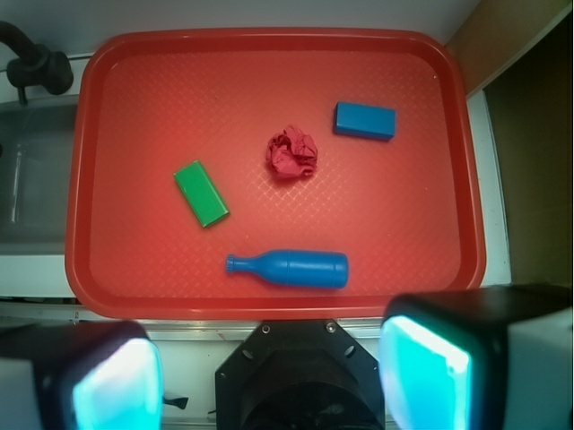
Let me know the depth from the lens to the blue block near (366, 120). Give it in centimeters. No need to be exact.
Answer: 29 cm
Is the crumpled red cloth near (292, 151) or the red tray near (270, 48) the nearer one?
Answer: The crumpled red cloth
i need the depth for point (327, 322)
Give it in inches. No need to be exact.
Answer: 10 in
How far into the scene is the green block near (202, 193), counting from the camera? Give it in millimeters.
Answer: 279 mm
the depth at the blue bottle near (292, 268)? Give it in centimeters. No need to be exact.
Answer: 26 cm
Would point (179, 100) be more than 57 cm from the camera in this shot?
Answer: Nope
